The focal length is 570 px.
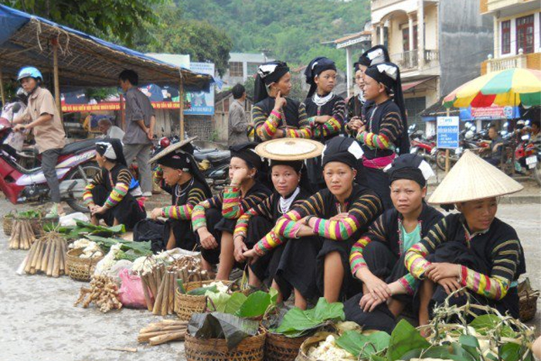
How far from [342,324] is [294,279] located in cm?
79

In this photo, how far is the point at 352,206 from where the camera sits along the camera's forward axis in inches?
148

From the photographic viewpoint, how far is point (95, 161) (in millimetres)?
9023

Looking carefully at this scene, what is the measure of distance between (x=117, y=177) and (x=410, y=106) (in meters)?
26.1

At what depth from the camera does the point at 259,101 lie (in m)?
5.34

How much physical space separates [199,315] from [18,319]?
178 centimetres

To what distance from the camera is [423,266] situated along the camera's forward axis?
3031 millimetres

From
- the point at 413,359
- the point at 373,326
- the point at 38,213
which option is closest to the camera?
the point at 413,359

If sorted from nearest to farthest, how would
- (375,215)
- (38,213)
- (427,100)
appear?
(375,215) → (38,213) → (427,100)

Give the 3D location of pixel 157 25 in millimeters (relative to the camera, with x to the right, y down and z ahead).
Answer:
(-2415, -3313, 12250)

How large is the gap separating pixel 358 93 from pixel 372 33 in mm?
27663

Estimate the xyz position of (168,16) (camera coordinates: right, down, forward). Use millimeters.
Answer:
(-6470, -10431, 36562)

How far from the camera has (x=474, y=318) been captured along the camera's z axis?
2908mm

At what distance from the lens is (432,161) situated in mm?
17016

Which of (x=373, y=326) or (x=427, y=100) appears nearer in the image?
(x=373, y=326)

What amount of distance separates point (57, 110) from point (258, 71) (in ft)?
14.5

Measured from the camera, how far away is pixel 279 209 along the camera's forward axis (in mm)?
4344

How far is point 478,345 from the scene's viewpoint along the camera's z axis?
2.26 meters

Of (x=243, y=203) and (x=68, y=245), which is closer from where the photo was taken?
(x=243, y=203)

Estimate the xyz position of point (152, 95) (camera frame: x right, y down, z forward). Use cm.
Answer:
(-583, -420, 2839)

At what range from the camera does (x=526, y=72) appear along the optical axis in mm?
11781

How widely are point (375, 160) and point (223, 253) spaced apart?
1404 millimetres

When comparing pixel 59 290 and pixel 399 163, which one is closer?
pixel 399 163
